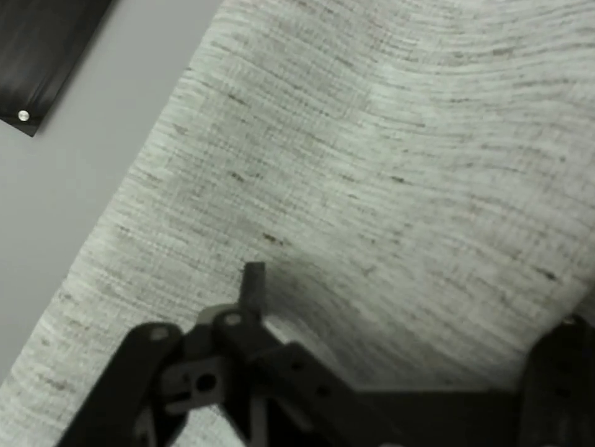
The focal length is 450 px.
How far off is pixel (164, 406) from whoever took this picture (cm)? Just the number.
10.6
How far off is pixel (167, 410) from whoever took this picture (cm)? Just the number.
10.9
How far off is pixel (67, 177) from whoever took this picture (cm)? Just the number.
115.3
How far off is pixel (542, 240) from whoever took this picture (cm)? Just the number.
11.6
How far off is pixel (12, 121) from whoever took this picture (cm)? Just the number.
109.4
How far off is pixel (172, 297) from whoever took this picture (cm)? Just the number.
16.9
